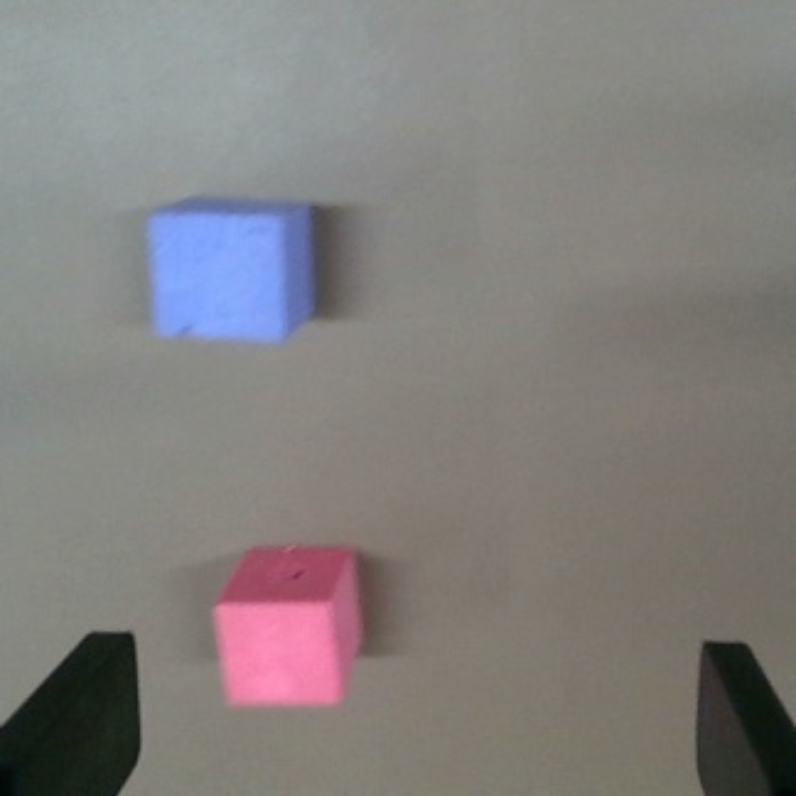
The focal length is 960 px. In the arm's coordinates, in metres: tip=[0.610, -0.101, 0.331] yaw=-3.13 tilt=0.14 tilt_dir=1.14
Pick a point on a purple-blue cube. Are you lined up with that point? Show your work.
Purple-blue cube: pixel (229, 261)
Going straight down, the gripper lands at: (497, 318)
Offset right in the picture: about -0.120 m
Offset up in the picture: about 0.039 m
Picture right, in the arm's axes = (cos(yaw), sin(yaw)) = (cos(-3.13), sin(-3.13)) = (-1.000, -0.012)
Picture up, in the arm's axes = (-sin(yaw), cos(yaw)) = (0.012, -1.000)
Move = offset right * picture right + offset up * picture up = -0.120 * (-1.000, -0.012) + 0.039 * (0.012, -1.000) = (0.120, -0.038) m
Target = tip + move = (0.610, -0.101) + (0.120, -0.038) = (0.730, -0.139) m
Distance to move = sqrt(0.120^2 + (-0.038)^2) = 0.126 m
Lined up (within 0.02 m)? 0.126 >= 0.02, so no
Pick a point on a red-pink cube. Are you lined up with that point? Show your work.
Red-pink cube: pixel (288, 612)
Going straight down, the gripper lands at: (497, 318)
Offset right in the picture: about -0.106 m
Offset up in the picture: about -0.140 m
Picture right, in the arm's axes = (cos(yaw), sin(yaw)) = (cos(-3.13), sin(-3.13)) = (-1.000, -0.012)
Picture up, in the arm's axes = (-sin(yaw), cos(yaw)) = (0.012, -1.000)
Move = offset right * picture right + offset up * picture up = -0.106 * (-1.000, -0.012) + (-0.140) * (0.012, -1.000) = (0.104, 0.141) m
Target = tip + move = (0.610, -0.101) + (0.104, 0.141) = (0.714, 0.040) m
Distance to move = sqrt(0.104^2 + 0.141^2) = 0.175 m
Lined up (within 0.02 m)? 0.175 >= 0.02, so no
